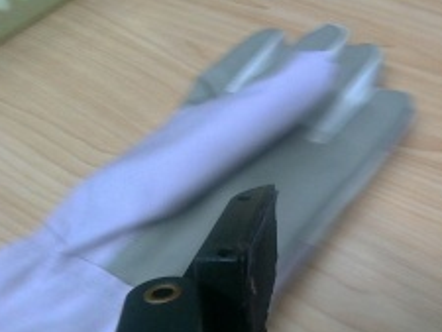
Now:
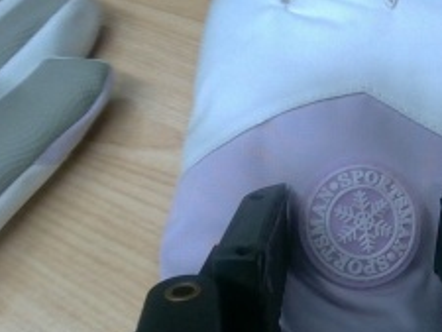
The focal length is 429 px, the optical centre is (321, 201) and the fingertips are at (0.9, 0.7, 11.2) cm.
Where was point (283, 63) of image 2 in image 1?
out of view
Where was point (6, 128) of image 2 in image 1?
[367, 127]
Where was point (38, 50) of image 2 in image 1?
[365, 83]
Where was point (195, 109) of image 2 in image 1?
out of view
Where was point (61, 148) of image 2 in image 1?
[394, 143]
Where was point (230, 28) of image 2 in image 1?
out of view
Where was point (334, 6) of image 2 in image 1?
out of view
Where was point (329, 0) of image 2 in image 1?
out of view
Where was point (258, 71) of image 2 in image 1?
out of view
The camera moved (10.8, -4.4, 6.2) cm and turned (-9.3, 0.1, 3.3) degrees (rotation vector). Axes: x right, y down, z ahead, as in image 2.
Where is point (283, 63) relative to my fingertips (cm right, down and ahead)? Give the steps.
Match in image 1: out of view, so can't triangulate
Depth ≈ 10.2 cm
Right of the camera = (x − centre x) × depth / focal length = (283 − 321) × 10.2 / 429 = -0.9 cm
Down from the camera = (y − centre y) × depth / focal length = (63 − 201) × 10.2 / 429 = -3.3 cm
From the fingertips = (right, down, depth) − fingertips = (-0.9, -3.3, 10.2) − (0.9, 0.7, 11.2) = (-1.8, -4.0, -1.0) cm
Would the fingertips close on that exact spot? no
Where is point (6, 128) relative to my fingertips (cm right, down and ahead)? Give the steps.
Match in image 1: (367, 127)
Lens distortion: small
Corrected for the turn = (367, 127) rotated by (9.3, -0.1, -3.3) degrees = (362, 50)
Parallax in x = 362 − 6 = 356 px
Pixels from centre = 362 − 321 = 41 px
Depth = (focal length × move right − pixels from centre × move ahead) / parallax = (429 × 10.8 − 41 × 6.2) / 356 = (4633.2 − 254.2) / 356 = 4379 / 356 = 12.3 cm
Right of the camera = (x − centre x) × depth / focal length = (6 − 321) × 12.3 / 429 = -9.0 cm
Down from the camera = (y − centre y) × depth / focal length = (128 − 201) × 12.3 / 429 = -2.1 cm
From the fingertips = (right, down, depth) − fingertips = (-9.0, -2.1, 12.3) − (0.9, 0.7, 11.2) = (-9.9, -2.8, 1.1) cm
Would the fingertips close on that exact spot? no
